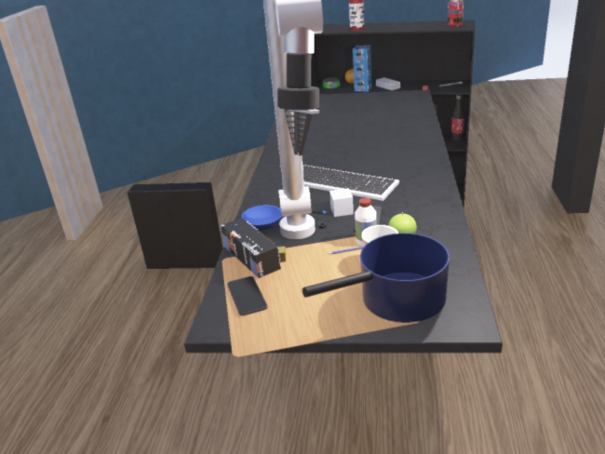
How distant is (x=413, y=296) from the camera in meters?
1.253

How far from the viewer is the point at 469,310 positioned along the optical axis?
1.311 meters

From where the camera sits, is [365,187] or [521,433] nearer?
[365,187]

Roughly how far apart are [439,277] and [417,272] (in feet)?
0.598

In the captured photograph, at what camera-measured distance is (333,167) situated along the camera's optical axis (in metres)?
2.045

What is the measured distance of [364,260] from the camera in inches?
54.00

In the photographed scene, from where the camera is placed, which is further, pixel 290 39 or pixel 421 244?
pixel 421 244

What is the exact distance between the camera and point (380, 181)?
1880 millimetres

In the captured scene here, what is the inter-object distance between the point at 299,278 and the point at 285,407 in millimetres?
993

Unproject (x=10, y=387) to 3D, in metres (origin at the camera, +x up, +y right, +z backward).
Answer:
(-0.681, -1.237, -2.521)

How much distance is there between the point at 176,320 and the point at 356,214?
1546 millimetres

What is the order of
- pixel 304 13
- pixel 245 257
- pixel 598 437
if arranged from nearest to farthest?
1. pixel 304 13
2. pixel 245 257
3. pixel 598 437

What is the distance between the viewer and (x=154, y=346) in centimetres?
267.1

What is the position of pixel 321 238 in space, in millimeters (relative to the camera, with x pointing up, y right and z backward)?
(-33, 54, -1637)

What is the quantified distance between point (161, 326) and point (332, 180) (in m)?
1.319

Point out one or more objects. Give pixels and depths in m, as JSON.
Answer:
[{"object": "bottle", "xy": [364, 219], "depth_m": 1.540}, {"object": "block", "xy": [342, 202], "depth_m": 1.720}, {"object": "pot", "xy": [398, 264], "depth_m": 1.443}, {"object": "keyboard", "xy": [348, 180], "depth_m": 1.906}]

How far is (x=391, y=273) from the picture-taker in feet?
4.768

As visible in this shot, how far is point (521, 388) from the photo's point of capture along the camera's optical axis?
7.418 ft
